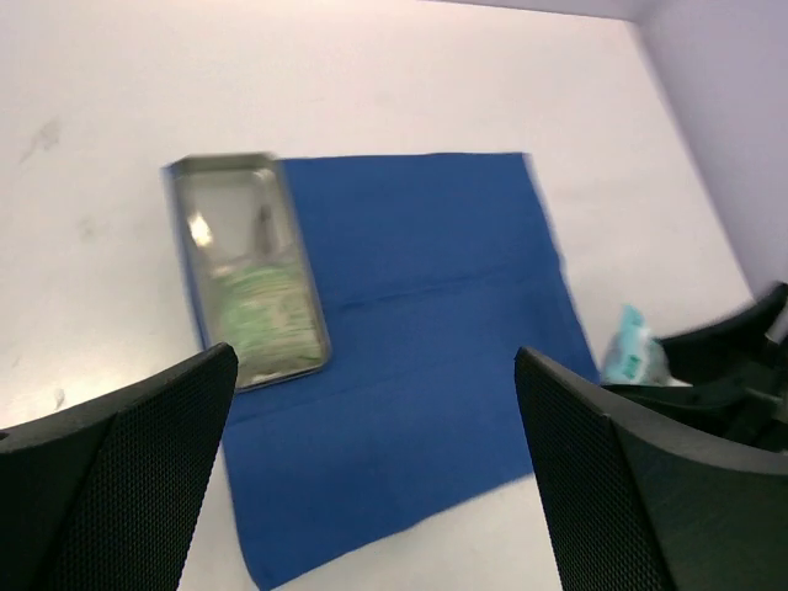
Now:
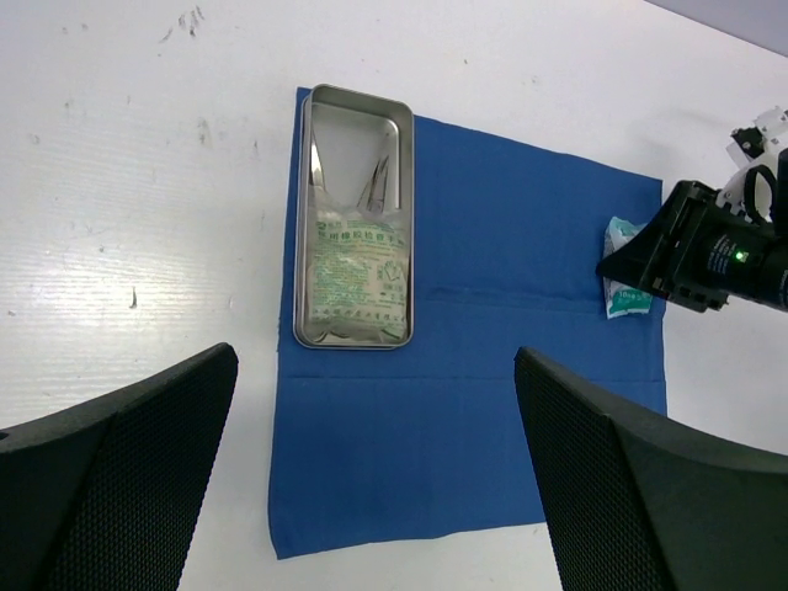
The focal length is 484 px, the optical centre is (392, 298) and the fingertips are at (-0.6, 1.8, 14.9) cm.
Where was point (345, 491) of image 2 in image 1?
[310, 512]
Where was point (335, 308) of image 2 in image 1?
[249, 349]
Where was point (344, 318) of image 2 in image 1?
[259, 356]
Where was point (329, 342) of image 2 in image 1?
[256, 382]
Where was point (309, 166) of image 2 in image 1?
[190, 232]
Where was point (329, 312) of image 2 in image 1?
[245, 354]
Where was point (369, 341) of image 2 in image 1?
[293, 370]
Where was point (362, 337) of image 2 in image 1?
[286, 368]
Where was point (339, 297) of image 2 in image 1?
[249, 339]
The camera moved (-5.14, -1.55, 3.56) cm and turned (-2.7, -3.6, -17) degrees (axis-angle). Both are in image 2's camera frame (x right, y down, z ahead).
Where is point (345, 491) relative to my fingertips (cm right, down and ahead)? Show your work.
Match in image 1: (310, 512)
Lens distortion: small
With the camera's turn undone = (310, 512) rotated by (2.7, 3.6, 17) degrees = (288, 456)
Parallax in x = 288 − 345 = -57 px
Pixels from centre = 288 − 392 = -104 px
Depth = (focal length × move right − pixels from centre × move ahead) / parallax = (484 × (-5.14) − (-104) × 3.56) / (-57) = (-2487.76 − (-370.24)) / (-57) = -2117.52 / (-57) = 37.1 cm
Right of the camera ≈ -3.6 cm
Down from the camera ≈ 15.0 cm
Offset = (right, down, depth) − fingertips = (-3.6, 15.0, 37.1) − (-0.6, 1.8, 14.9) = (-3.0, 13.2, 22.2) cm
If I closed now, would that point be between the fingertips? no
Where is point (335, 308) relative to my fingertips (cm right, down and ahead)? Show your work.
Match in image 1: (249, 349)
Lens distortion: small
With the camera's turn undone = (249, 349) rotated by (2.7, 3.6, 17) degrees = (276, 287)
Parallax in x = 276 − 335 = -59 px
Pixels from centre = 276 − 392 = -116 px
Depth = (focal length × move right − pixels from centre × move ahead) / parallax = (484 × (-5.14) − (-116) × 3.56) / (-59) = (-2487.76 − (-412.96)) / (-59) = -2074.8 / (-59) = 35.2 cm
Right of the camera = (x − centre x) × depth / focal length = (335 − 392) × 35.2 / 484 = -4.1 cm
Down from the camera = (y − centre y) × depth / focal length = (308 − 298) × 35.2 / 484 = 0.7 cm
Offset = (right, down, depth) − fingertips = (-4.1, 0.7, 35.2) − (-0.6, 1.8, 14.9) = (-3.5, -1.1, 20.3) cm
If I closed now, would that point be between the fingertips? no
